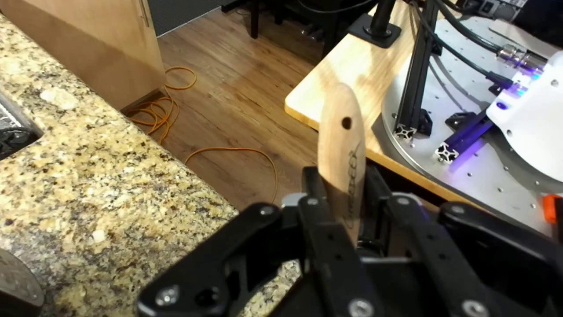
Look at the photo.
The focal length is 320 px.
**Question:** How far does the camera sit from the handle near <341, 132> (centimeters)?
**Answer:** 14.6

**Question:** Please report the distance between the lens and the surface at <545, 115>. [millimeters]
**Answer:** 400

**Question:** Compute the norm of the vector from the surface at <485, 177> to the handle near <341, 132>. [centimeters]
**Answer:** 36.4

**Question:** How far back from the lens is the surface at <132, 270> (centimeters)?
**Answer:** 35.4

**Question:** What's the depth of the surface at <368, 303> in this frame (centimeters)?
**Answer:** 7.0

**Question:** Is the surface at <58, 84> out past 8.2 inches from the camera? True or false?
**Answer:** True.

